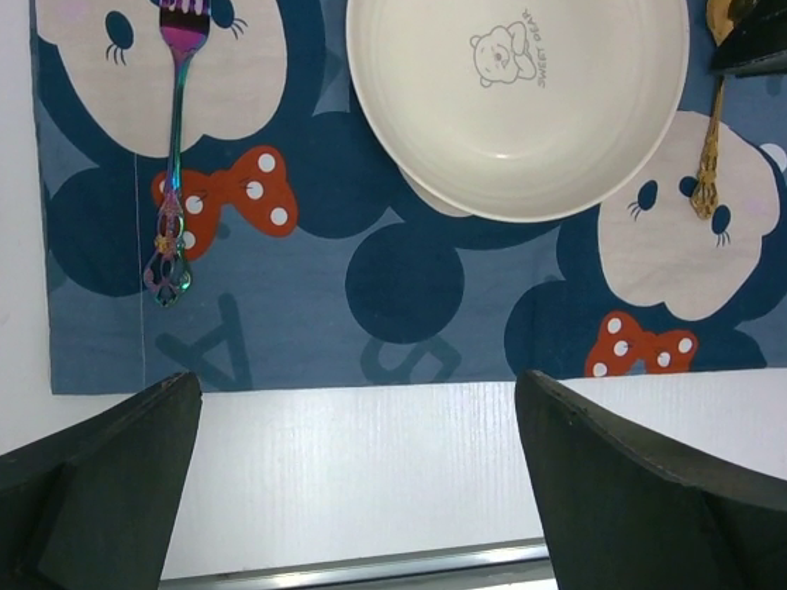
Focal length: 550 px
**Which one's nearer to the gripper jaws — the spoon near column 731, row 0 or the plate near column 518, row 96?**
The plate

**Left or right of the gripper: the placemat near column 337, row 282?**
Left

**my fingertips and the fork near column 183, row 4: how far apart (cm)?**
25.3 cm

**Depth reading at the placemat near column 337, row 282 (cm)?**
32.3 cm

